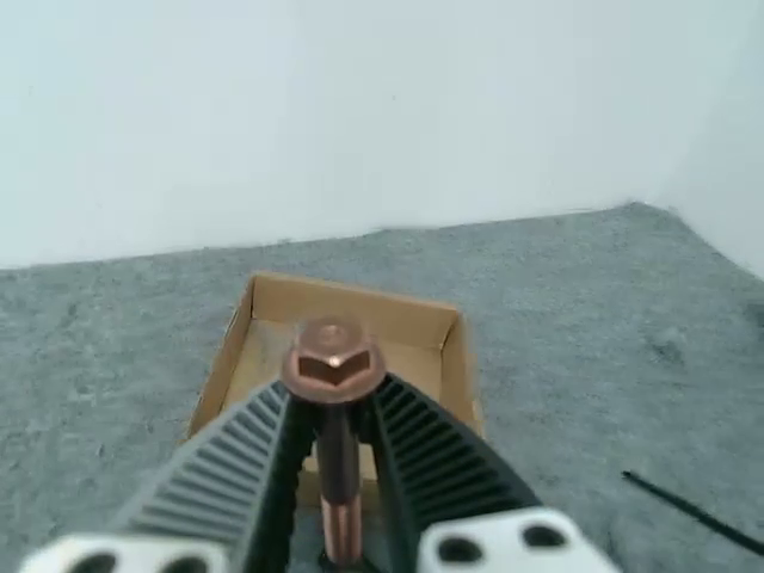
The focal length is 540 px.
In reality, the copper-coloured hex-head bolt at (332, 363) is 2.0 centimeters wide.
